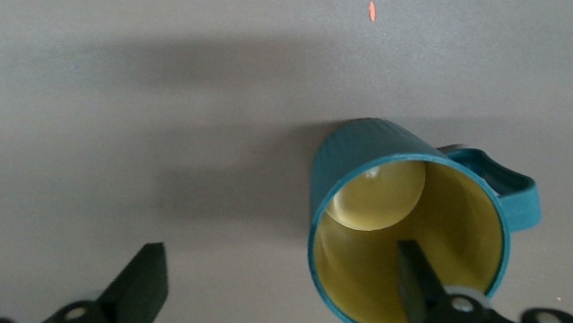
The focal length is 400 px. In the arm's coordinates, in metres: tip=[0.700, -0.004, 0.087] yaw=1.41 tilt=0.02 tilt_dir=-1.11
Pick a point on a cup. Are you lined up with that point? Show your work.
Cup: at (383, 189)
Where the gripper would land: (291, 179)
Offset right in the image ≈ 0.058 m
Offset up in the image ≈ -0.006 m
Image right, in the arm's axes = (cos(yaw), sin(yaw)) = (cos(1.41), sin(1.41)) = (0.160, 0.987)
Image up, in the arm's axes = (-sin(yaw), cos(yaw)) = (-0.987, 0.160)
Move = offset right · image right + offset up · image up = 0.058 · (0.160, 0.987) + (-0.006) · (-0.987, 0.160) = (0.015, 0.056) m
New position = tip + move = (0.700, -0.004) + (0.015, 0.056) = (0.715, 0.052) m
Length of the move = √(0.015² + 0.056²) = 0.058 m
Lined up (within 0.02 m)? 0.058 ≥ 0.02, so no
